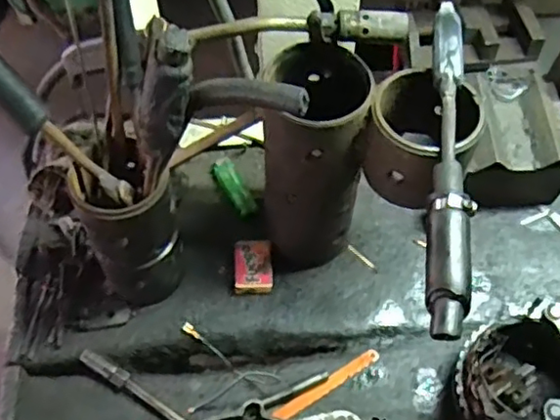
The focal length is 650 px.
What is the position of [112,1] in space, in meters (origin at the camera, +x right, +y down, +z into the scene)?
(-0.113, -0.142, 0.445)

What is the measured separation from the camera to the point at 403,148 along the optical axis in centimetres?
48.5

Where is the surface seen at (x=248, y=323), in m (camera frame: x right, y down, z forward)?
(-0.031, 0.114, 0.651)

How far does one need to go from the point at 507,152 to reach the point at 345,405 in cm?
30.9

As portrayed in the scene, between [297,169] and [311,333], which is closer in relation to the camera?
[297,169]

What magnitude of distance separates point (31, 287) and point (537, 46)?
0.803m

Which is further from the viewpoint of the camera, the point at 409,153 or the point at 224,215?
the point at 224,215

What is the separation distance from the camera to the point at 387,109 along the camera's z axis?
0.539m

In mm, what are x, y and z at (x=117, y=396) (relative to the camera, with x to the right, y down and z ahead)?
(-152, 174, 614)

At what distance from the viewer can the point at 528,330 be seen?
2.065 feet

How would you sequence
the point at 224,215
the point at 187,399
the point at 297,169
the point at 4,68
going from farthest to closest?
the point at 224,215 → the point at 187,399 → the point at 297,169 → the point at 4,68

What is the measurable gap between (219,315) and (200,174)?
0.566 ft

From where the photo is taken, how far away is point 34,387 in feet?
2.059

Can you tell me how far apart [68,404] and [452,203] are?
16.18 inches

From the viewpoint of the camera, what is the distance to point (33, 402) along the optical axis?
2.035ft

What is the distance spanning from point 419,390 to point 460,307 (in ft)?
0.788

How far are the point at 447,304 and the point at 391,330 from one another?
249 millimetres

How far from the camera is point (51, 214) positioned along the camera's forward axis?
71.2cm

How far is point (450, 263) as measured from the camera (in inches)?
16.42

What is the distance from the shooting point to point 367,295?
66.4cm

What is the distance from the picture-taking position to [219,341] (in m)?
0.654

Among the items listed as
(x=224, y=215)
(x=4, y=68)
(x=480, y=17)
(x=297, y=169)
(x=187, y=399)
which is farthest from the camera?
(x=480, y=17)

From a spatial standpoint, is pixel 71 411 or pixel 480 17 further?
pixel 480 17
